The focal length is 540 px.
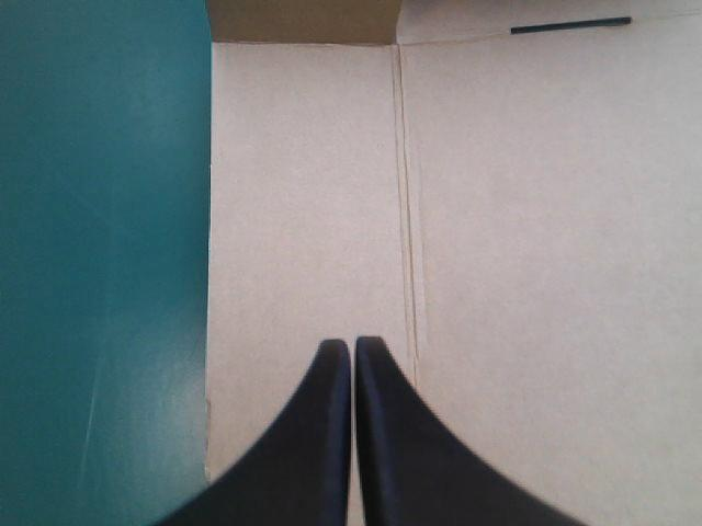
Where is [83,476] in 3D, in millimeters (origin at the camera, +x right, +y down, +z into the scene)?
(-130, 119, 271)

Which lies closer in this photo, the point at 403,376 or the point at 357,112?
the point at 403,376

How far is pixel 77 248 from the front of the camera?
29.1 centimetres

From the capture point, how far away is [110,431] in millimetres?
273

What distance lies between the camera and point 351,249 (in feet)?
0.909

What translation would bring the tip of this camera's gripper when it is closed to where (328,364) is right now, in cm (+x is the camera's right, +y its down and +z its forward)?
(-0.5, -0.7, -1.8)

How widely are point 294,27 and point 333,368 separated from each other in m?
0.243

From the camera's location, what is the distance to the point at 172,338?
0.910 feet

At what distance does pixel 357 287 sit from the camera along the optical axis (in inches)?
10.76

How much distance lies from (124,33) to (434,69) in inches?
6.93

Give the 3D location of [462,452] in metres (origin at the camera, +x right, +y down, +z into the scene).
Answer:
(0.016, 0.030, 0.075)

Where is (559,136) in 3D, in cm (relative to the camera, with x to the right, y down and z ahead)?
(10.8, -5.1, 27.7)

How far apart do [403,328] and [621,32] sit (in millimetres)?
191

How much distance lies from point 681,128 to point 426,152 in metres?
0.126

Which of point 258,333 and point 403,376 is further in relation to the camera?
point 258,333

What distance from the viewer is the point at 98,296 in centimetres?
28.5

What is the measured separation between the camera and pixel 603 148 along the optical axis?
274 millimetres

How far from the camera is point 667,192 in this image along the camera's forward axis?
26.8 cm

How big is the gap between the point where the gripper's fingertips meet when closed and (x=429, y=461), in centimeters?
4.9

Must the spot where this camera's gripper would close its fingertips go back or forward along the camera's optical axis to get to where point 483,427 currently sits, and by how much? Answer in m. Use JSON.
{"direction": "forward", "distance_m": 0.137}

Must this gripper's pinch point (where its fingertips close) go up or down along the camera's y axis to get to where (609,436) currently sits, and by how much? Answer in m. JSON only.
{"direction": "down", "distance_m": 0.061}

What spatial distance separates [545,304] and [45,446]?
25.9cm

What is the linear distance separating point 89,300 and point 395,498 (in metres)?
0.263

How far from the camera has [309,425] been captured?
0.082 m

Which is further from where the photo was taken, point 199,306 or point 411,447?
point 199,306
